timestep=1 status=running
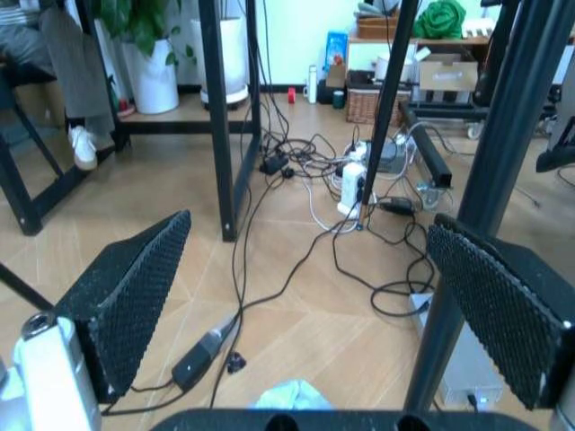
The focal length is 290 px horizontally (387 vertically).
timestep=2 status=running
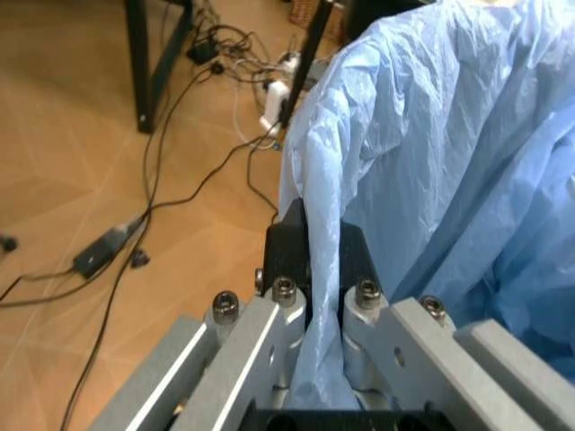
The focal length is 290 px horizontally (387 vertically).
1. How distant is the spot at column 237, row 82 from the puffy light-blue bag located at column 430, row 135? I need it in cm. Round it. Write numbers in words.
one hundred forty-six centimetres
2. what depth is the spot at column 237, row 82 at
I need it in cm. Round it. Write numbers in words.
one hundred forty-seven centimetres
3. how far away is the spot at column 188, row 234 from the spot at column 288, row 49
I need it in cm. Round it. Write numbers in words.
one hundred twenty-two centimetres
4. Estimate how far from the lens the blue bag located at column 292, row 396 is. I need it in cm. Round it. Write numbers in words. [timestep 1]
forty-seven centimetres
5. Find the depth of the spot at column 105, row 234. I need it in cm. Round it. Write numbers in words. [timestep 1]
one hundred twenty-two centimetres
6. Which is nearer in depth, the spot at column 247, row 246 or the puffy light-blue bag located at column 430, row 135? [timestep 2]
the puffy light-blue bag located at column 430, row 135
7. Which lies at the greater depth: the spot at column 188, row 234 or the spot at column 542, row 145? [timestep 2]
the spot at column 188, row 234
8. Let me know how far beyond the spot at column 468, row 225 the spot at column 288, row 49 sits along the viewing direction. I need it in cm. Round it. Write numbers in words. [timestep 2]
one hundred sixty-four centimetres
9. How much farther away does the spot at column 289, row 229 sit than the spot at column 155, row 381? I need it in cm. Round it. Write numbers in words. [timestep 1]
forty-five centimetres
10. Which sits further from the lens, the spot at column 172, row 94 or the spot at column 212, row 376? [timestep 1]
the spot at column 172, row 94
